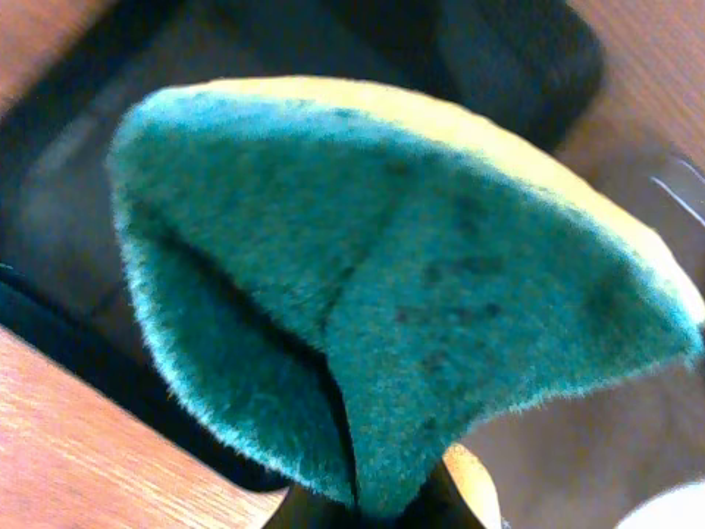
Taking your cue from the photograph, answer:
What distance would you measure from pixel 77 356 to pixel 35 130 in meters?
0.098

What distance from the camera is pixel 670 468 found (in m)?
0.291

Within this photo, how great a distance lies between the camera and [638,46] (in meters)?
0.282

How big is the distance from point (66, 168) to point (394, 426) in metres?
0.224

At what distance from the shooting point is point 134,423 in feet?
0.782

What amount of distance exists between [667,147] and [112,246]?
0.322 m

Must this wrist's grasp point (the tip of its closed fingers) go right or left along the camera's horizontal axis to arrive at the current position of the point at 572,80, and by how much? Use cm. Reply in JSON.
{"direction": "right", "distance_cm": 11.4}

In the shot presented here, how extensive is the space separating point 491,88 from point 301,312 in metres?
0.238

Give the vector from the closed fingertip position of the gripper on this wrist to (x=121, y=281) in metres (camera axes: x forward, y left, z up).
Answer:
(0.138, 0.115, 0.026)

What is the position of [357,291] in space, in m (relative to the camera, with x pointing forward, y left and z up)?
(0.063, -0.001, -0.004)

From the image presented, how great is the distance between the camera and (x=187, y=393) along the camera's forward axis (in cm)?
6.6

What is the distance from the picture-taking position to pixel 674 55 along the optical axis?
0.287 meters

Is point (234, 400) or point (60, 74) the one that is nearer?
point (234, 400)

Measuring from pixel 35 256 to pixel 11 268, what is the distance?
0.012 meters

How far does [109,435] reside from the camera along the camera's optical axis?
0.773ft

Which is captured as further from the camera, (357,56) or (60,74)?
(357,56)

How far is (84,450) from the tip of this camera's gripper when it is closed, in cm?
20.0

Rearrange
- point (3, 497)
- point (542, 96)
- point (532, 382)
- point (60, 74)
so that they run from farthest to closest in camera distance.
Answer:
point (542, 96), point (3, 497), point (60, 74), point (532, 382)

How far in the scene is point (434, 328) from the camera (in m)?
0.060

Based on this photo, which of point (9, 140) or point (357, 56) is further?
point (357, 56)

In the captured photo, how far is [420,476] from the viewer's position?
0.063m

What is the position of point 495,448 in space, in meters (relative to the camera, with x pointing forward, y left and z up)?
(0.269, -0.083, -0.106)

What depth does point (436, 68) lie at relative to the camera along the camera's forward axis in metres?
0.258

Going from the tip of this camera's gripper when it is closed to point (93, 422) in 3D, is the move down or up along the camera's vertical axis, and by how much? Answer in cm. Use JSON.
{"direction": "down", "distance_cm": 4.2}

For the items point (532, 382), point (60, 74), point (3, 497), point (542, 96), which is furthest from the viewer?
point (542, 96)

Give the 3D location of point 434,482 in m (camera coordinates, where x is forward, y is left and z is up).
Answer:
(0.064, -0.011, -0.030)
